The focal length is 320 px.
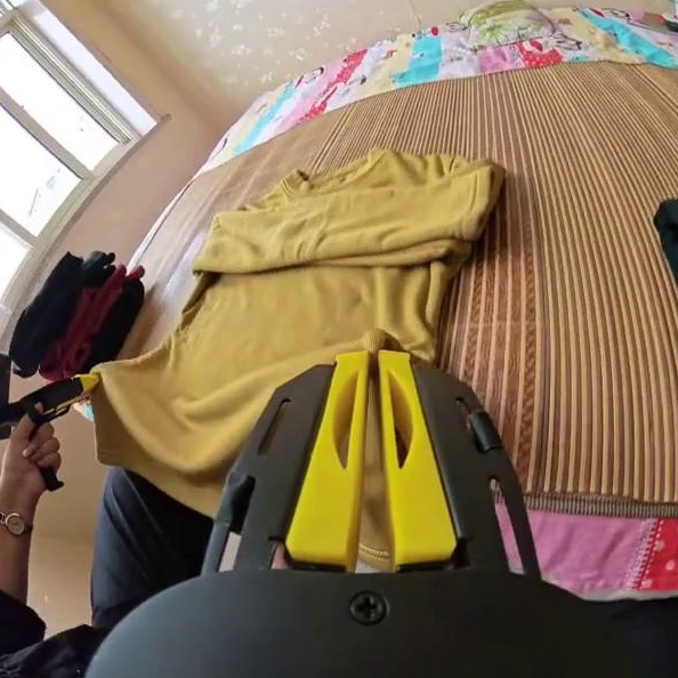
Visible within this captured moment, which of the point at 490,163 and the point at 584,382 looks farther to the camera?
the point at 490,163

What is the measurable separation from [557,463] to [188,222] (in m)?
1.015

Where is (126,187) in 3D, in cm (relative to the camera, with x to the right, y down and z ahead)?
(-108.9, -77.4, 135.3)

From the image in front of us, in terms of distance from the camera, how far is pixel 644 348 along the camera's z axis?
0.183 m

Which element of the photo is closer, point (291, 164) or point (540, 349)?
point (540, 349)

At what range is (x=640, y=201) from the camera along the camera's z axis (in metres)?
0.236

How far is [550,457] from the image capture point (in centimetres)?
18.9

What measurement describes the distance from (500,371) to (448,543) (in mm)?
218

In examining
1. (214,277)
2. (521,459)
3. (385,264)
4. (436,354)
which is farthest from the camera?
(214,277)

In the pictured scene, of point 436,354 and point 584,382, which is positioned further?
point 436,354

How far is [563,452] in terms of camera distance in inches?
7.30

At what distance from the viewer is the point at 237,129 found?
1255 mm

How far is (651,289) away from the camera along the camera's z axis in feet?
0.650

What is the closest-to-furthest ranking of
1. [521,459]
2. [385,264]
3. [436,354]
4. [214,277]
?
[521,459]
[436,354]
[385,264]
[214,277]

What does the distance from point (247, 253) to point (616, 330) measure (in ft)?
1.644

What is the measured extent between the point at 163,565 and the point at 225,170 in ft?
3.541

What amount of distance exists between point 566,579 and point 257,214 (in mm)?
656

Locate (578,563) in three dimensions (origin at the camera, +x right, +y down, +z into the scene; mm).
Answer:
(163, 154, 147)

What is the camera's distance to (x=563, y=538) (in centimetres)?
15.9

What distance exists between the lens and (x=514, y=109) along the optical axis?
42.6 centimetres

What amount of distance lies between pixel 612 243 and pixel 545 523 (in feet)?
0.878

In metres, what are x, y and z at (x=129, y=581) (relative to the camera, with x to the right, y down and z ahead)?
(-0.324, 0.346, 0.336)

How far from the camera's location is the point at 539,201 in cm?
30.7
